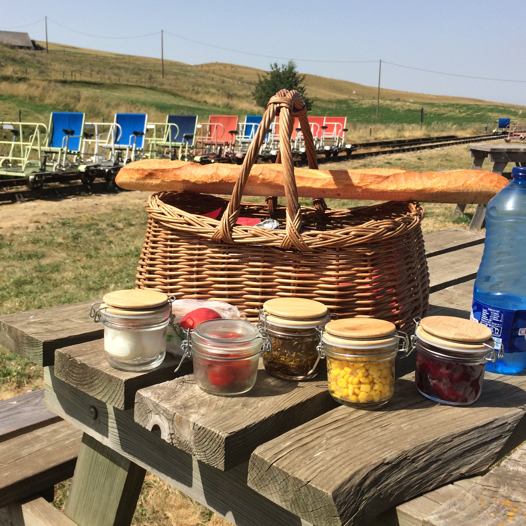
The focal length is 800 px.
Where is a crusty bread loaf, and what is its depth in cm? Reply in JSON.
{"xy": [313, 183], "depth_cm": 112.3}
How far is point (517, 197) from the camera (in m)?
1.047
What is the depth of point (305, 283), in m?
1.031
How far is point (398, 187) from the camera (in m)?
1.102
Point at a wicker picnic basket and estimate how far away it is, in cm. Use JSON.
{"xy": [289, 251], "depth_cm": 103.0}
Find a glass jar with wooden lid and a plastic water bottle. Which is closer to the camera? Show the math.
Glass jar with wooden lid: pixel (363, 360), depth ≈ 88.5 cm
Plastic water bottle: pixel (511, 268), depth ≈ 105.9 cm
Depths: 88.5 < 105.9
Closer to the camera: glass jar with wooden lid
